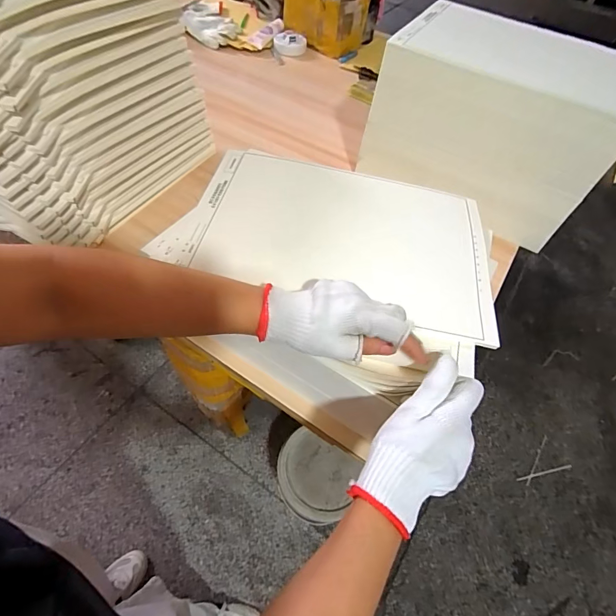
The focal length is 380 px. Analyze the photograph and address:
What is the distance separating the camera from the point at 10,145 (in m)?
0.43

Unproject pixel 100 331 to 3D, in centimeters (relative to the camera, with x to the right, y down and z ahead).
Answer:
(-18.7, 2.2, 33.4)

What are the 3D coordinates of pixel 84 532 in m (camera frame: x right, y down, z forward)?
(-0.652, 0.652, 1.076)

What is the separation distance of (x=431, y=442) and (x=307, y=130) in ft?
2.62

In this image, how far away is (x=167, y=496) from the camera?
1153mm

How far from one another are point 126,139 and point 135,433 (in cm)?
99.4

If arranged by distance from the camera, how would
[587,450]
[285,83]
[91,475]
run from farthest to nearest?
1. [587,450]
2. [91,475]
3. [285,83]

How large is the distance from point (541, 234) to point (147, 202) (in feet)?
2.31

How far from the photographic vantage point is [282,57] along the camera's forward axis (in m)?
1.08

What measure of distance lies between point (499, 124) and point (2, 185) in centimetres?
70.2

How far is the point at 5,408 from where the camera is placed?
1.25 metres

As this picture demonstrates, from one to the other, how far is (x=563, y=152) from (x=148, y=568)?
1.34m

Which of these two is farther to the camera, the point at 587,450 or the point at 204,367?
the point at 587,450

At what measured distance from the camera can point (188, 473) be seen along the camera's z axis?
1.20 meters

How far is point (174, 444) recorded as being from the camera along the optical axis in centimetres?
124.2

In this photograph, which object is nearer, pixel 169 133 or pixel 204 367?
pixel 169 133

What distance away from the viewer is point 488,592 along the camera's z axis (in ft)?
3.57

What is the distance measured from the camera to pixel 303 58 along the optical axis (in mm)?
1096

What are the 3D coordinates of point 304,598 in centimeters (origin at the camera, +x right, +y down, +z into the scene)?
(-0.3, 20.8, 27.0)

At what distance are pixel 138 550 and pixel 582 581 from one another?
1.28 meters

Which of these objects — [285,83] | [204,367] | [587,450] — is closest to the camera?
[204,367]

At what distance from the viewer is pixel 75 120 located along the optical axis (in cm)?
49.5

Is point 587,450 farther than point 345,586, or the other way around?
point 587,450
